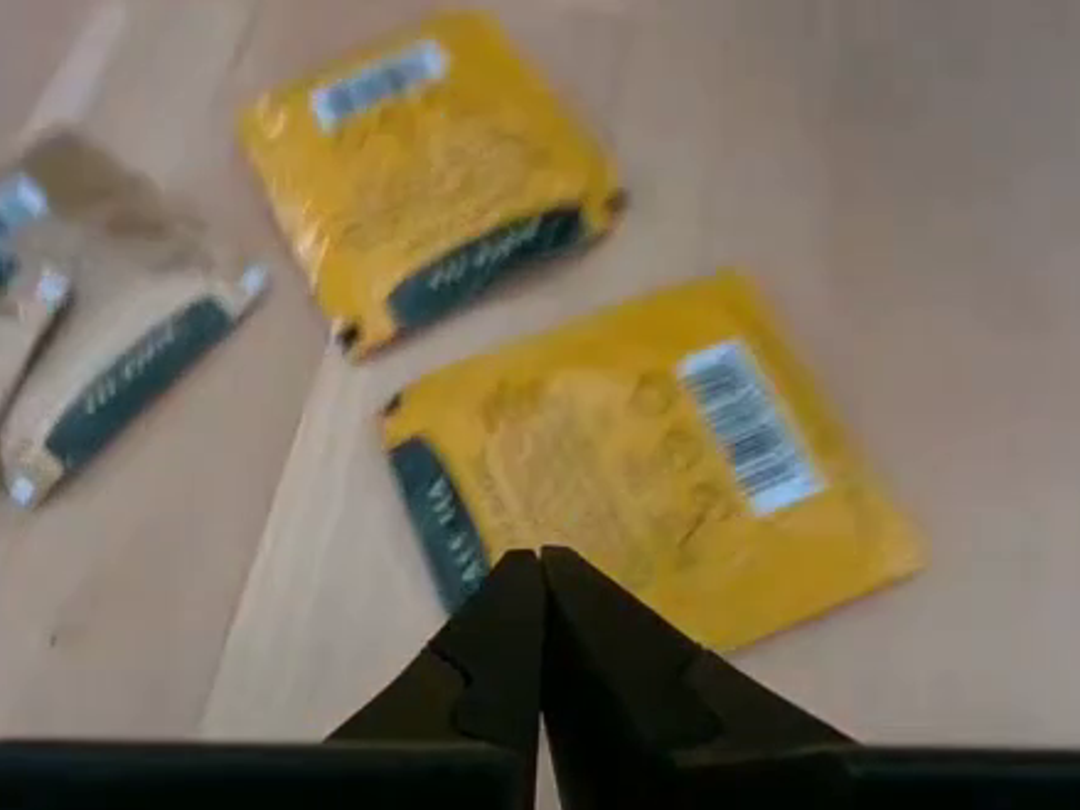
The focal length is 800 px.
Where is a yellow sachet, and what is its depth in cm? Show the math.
Position in the image: (633, 441)
Edge pixels: (434, 565), (834, 418)
Size in pixels = sqrt((834 - 434)**2 + (565 - 418)**2) = 426 px
Real size ~ 7.4 cm
Depth = focal length * real size / size in pixels = 800 * 7.4 / 426 = 13.9 cm
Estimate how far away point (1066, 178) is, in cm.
15.4
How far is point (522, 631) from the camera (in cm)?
7.8
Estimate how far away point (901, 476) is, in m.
0.134
